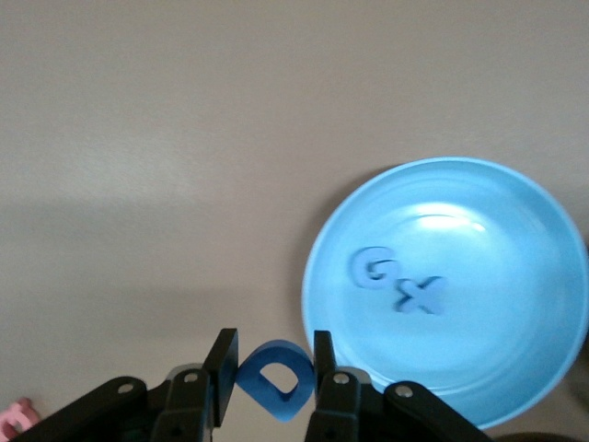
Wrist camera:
(1) What is the depth value of the spot at pixel (358, 319)? (Unit: cm)
Solution: The spot at pixel (358, 319) appears at a camera distance of 26.9 centimeters.
(2) What is the depth value of the spot at pixel (447, 86)? (Unit: cm)
Solution: The spot at pixel (447, 86) appears at a camera distance of 25.8 centimeters.
(3) What is the depth value of the spot at pixel (504, 407)? (Unit: cm)
Solution: The spot at pixel (504, 407) appears at a camera distance of 25.6 centimeters.
(4) What is the depth value of the plate at (515, 350)? (Unit: cm)
Solution: The plate at (515, 350) appears at a camera distance of 26.5 centimeters.
